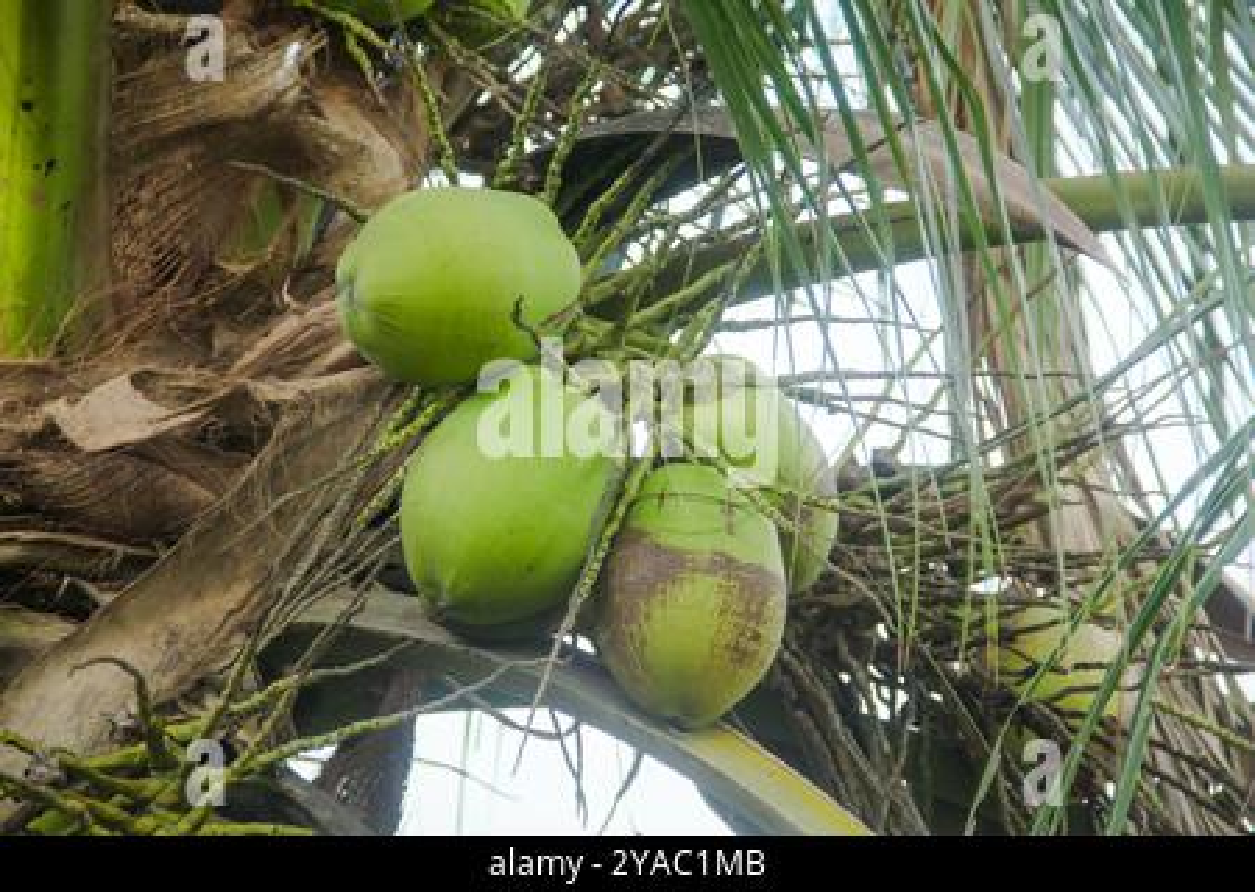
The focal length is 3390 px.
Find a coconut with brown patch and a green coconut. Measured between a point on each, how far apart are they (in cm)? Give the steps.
Coconut with brown patch: pixel (690, 597), depth: about 282.8 cm
Green coconut: pixel (508, 503), depth: about 278.8 cm
Difference across the image: about 17.0 cm
Depth difference = 282.8 - 278.8 = 4.0 cm
Total distance = sqrt(difference across the image^2 + depth difference^2) = sqrt(17.0^2 + 4.0^2) = 17.5 cm
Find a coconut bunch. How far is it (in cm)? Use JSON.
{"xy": [567, 461], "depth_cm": 281.2}
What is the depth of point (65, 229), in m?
3.011
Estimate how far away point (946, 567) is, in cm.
329.9
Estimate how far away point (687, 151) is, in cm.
309.2
